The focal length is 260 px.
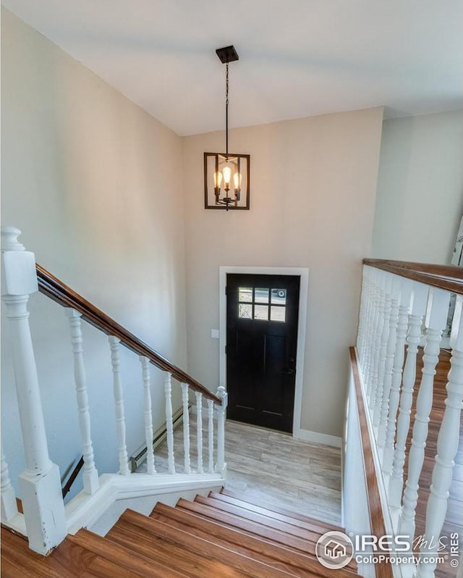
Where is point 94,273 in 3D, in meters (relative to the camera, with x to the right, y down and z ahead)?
(-1.13, -0.13, 2.11)

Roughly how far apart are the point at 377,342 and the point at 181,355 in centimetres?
266

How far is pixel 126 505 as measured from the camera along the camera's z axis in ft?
4.32

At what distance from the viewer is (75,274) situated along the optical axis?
1.94 m

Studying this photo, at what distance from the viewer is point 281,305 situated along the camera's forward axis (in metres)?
3.12

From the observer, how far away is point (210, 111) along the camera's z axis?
8.63 ft

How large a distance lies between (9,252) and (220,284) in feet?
8.70

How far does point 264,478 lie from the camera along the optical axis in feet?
8.87

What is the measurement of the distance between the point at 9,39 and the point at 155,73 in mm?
929

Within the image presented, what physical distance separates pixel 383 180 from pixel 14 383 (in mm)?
3709

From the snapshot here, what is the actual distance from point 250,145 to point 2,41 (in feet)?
7.19

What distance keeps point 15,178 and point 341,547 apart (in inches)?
124

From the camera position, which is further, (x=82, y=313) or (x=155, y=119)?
(x=155, y=119)

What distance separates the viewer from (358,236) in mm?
2779

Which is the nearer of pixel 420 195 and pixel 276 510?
pixel 276 510

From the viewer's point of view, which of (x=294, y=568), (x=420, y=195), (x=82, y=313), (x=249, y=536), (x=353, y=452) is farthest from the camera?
(x=420, y=195)

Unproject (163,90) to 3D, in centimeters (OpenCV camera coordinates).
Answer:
(-60, -176, 228)

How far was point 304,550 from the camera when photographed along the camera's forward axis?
163 cm

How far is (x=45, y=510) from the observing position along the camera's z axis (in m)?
0.85

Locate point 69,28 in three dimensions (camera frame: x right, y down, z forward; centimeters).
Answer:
(-101, -162, 159)

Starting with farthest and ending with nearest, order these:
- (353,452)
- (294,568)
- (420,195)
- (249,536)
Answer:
1. (420,195)
2. (353,452)
3. (249,536)
4. (294,568)

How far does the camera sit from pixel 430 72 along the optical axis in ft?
6.61

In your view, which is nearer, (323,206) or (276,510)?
(276,510)
